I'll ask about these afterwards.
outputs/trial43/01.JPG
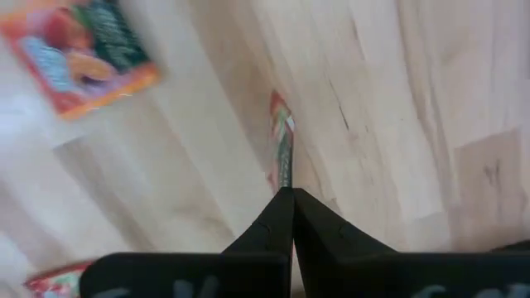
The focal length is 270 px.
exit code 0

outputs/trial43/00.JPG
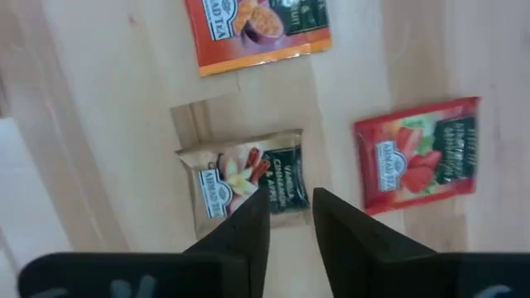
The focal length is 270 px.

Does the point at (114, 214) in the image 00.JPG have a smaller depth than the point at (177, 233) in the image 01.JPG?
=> yes
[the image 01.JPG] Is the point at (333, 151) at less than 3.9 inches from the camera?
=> no
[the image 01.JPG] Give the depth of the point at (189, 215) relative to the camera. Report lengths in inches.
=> approximately 8.3 inches
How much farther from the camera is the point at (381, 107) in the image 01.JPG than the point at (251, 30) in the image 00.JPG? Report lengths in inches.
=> 1.0 inches
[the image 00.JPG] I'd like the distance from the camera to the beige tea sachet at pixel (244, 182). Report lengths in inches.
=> approximately 6.7 inches
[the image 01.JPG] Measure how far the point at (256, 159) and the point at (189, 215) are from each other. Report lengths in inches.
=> approximately 2.8 inches
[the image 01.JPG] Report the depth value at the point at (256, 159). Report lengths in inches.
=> approximately 7.5 inches
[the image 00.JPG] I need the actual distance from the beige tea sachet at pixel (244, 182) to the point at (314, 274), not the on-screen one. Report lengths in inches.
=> approximately 3.4 inches
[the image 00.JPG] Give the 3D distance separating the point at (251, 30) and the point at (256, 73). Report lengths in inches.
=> approximately 0.9 inches
